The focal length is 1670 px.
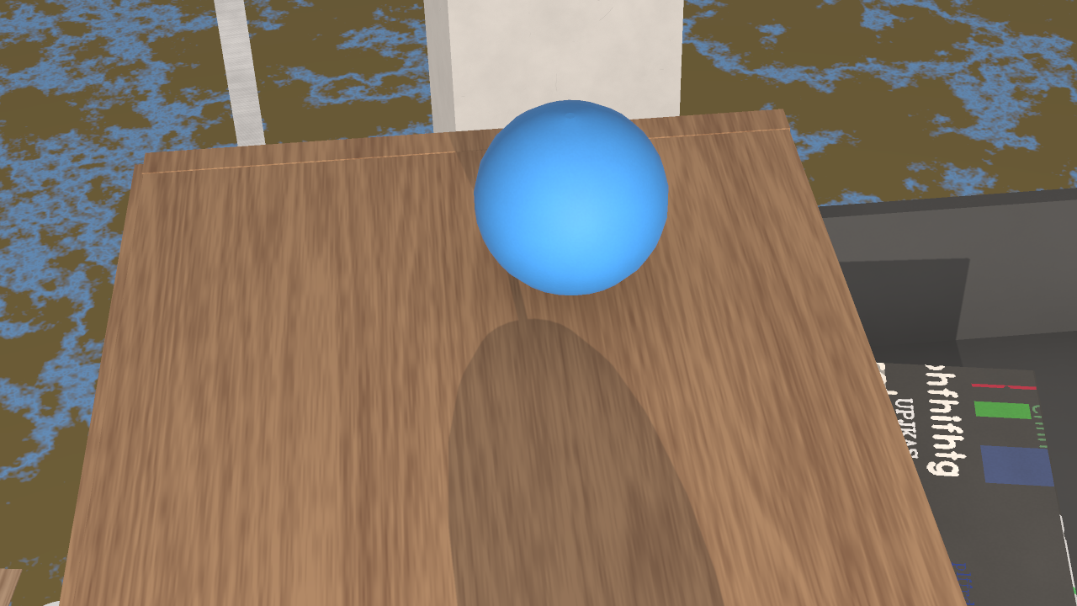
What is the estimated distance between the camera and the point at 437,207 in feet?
2.06

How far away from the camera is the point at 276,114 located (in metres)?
2.68

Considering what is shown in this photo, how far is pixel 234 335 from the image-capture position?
57.3cm

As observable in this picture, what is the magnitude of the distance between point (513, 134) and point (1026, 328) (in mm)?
281

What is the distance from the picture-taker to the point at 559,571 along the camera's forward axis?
0.49m

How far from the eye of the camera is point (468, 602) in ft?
1.57

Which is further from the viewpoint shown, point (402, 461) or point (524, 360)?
point (524, 360)

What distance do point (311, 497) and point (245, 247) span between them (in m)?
0.13

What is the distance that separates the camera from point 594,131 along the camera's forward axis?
0.55 m

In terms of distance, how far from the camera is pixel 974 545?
20.82 inches

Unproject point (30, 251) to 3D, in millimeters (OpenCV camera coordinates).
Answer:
(-731, -74, 2410)

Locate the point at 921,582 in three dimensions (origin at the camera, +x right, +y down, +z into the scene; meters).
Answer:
(0.110, 0.080, 0.481)

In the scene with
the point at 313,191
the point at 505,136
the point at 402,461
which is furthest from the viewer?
the point at 313,191

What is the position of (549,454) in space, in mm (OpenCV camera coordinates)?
(4, 48, 525)

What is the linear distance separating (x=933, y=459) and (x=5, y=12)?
8.809ft

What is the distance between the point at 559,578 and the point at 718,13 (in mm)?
2497

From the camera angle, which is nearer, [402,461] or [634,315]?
[402,461]

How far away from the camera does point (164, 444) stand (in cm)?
53.2

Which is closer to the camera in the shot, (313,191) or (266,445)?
(266,445)

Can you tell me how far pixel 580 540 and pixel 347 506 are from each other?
0.07 metres

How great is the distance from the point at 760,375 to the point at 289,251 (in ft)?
0.59

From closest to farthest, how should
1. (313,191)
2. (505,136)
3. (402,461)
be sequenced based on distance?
1. (402,461)
2. (505,136)
3. (313,191)

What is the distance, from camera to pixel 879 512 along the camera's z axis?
0.50 meters
